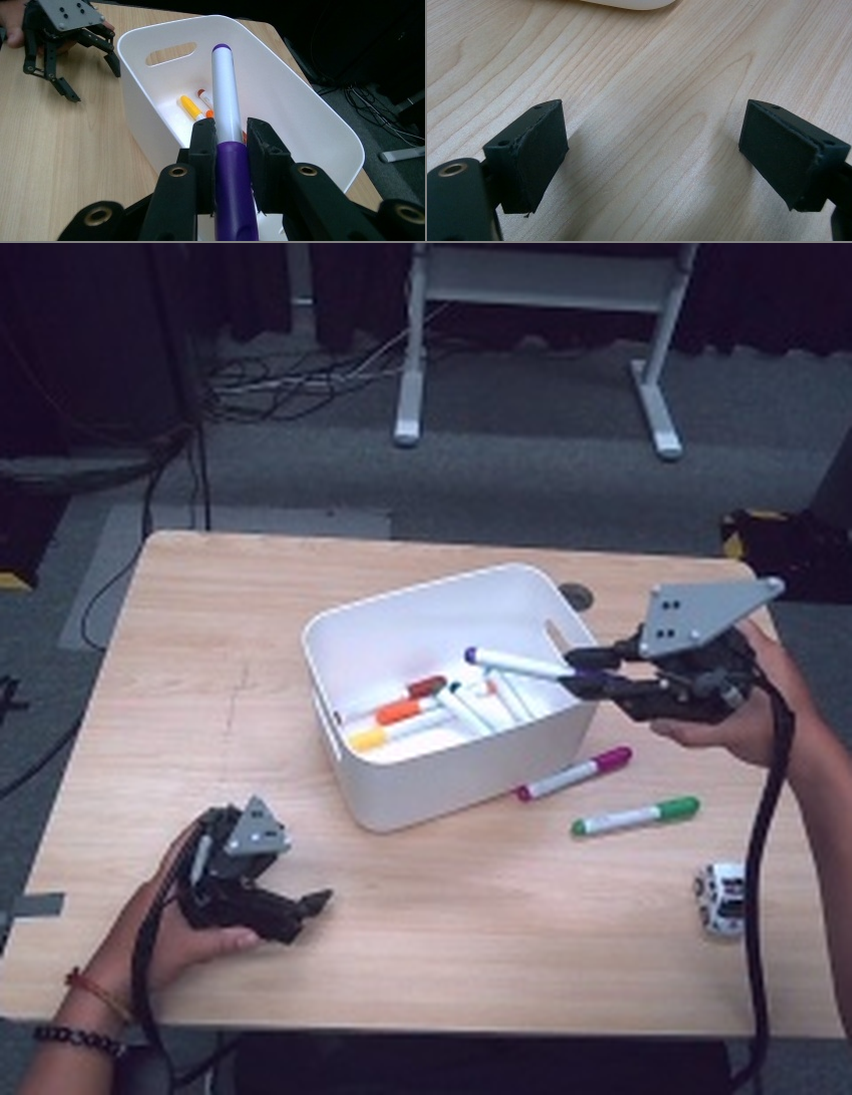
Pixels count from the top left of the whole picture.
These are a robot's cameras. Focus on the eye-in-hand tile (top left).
Query: Looking at this photo, is the point at (369, 176) or the bin located at (311, 120) farther from where the picture was taken?
Result: The point at (369, 176).
Query: At what distance from the camera does the point at (399, 125) appear?
Result: 1.73 meters.
Query: Is the point at (347, 22) more remote from the camera than the yellow marker located at (192, 107)? (yes/no)
Result: Yes.
Query: depth of the point at (325, 151)
Result: 0.28 meters.
